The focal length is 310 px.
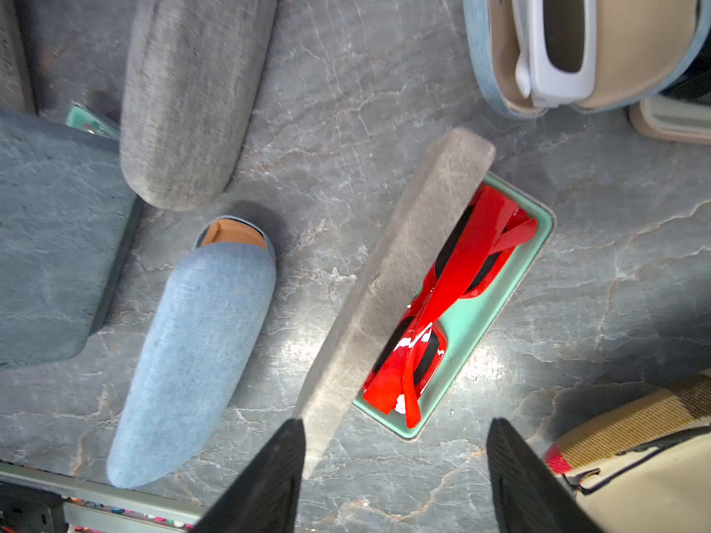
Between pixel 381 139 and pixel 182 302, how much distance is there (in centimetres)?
14.1

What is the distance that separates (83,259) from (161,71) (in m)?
0.135

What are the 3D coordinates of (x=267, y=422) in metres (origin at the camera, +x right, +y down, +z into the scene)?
(-0.066, 0.113, 0.255)

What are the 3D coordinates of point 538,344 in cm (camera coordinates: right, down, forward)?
(11.5, 4.6, 18.4)

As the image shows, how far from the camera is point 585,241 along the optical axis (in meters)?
0.168

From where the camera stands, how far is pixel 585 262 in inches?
6.68

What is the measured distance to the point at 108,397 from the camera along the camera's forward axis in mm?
302

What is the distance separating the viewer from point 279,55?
209 millimetres

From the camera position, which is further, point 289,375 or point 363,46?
point 289,375

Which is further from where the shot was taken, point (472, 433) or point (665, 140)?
point (472, 433)

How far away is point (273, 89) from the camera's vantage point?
213mm

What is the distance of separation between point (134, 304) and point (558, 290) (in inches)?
12.48

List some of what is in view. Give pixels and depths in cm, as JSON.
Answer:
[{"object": "open tan plaid case", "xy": [668, 405], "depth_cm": 12.9}]

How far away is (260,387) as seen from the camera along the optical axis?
0.252m

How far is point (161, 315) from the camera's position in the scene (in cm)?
17.4

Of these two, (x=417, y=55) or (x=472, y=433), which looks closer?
(x=417, y=55)

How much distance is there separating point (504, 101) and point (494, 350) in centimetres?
13.6

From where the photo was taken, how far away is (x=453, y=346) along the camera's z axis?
0.564ft
